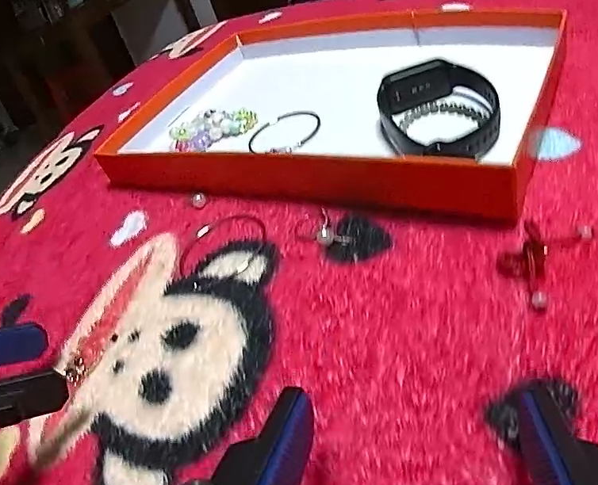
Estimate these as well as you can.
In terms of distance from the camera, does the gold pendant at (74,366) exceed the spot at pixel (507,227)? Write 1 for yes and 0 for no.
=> 1
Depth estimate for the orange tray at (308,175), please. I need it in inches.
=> Roughly 9.1 inches.
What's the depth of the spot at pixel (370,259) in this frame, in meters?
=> Roughly 0.205 meters.
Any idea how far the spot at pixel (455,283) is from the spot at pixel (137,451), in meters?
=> Roughly 0.144 meters.
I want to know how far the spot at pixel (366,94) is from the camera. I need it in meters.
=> Roughly 0.312 meters.
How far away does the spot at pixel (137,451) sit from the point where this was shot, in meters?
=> Roughly 0.175 meters.
